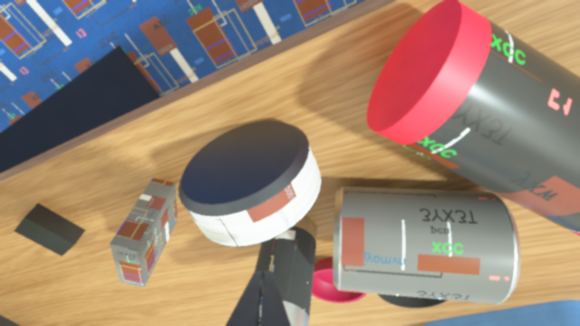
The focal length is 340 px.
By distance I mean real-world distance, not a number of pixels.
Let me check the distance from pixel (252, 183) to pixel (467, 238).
0.132 meters
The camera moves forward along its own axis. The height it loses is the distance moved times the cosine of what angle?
41°
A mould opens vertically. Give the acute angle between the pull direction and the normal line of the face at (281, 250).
90°
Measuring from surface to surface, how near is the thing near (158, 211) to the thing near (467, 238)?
0.136 meters
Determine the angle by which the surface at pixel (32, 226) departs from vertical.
89°
